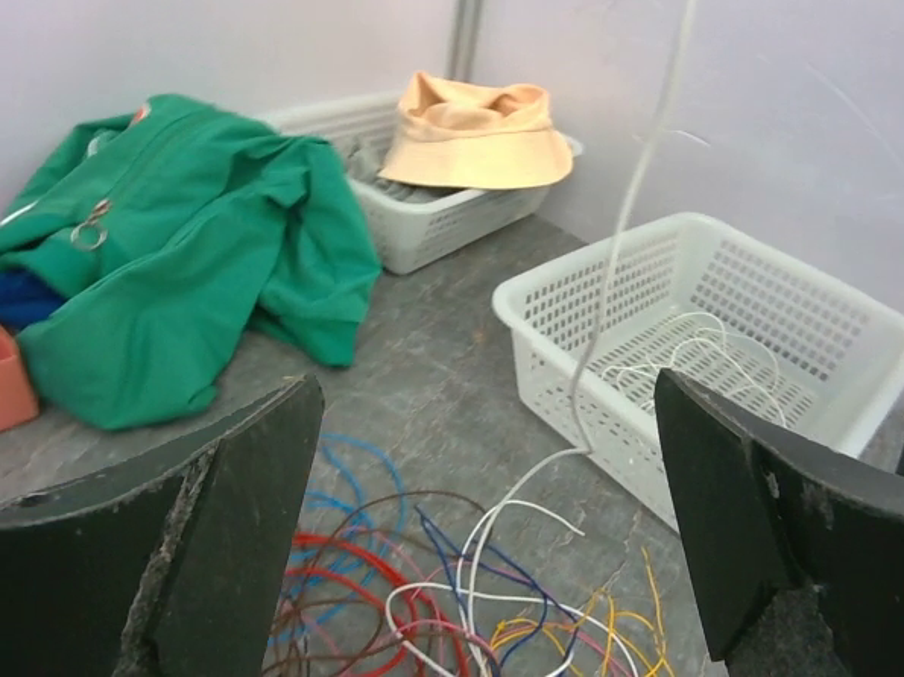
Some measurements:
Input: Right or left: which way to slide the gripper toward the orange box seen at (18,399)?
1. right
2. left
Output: 2
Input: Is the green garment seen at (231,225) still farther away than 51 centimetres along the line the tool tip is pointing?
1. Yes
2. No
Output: 2
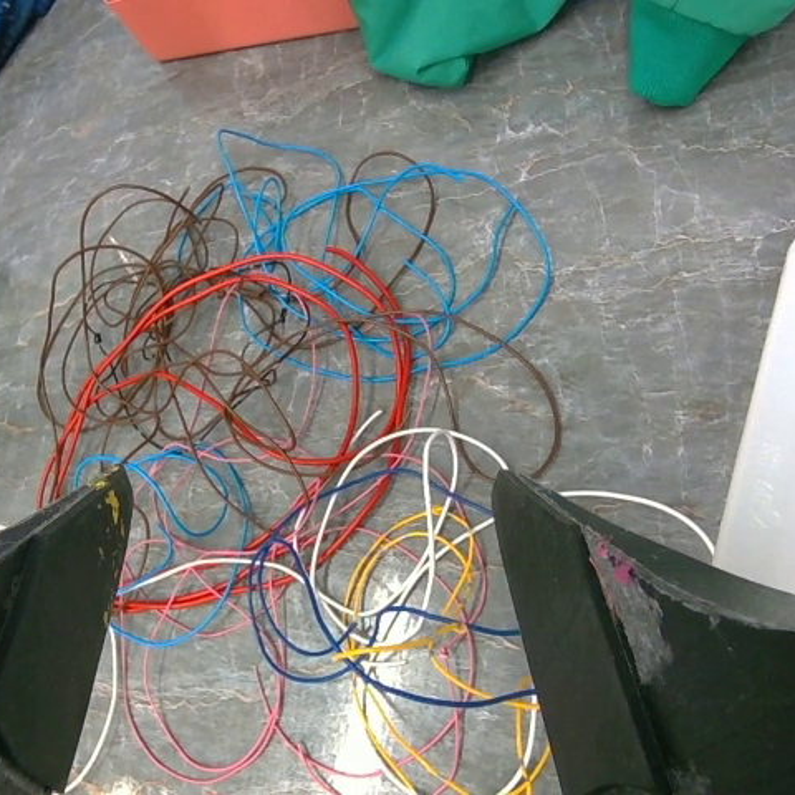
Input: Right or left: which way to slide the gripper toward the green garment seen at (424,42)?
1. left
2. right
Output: 2
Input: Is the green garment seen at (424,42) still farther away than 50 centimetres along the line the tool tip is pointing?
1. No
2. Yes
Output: 1
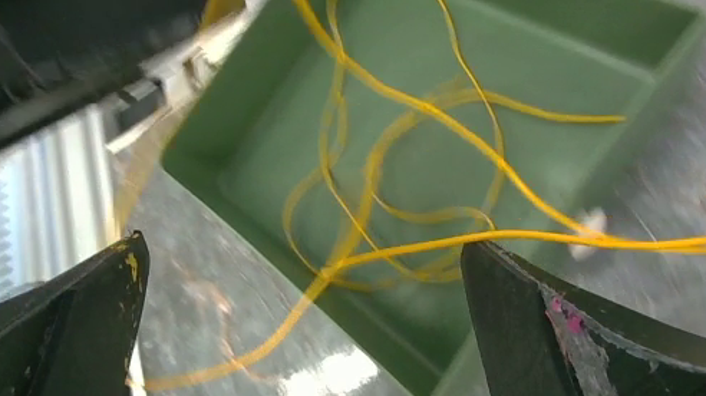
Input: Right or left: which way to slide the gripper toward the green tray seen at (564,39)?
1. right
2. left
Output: 1
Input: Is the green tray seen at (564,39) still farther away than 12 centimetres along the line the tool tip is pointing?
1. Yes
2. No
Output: 1
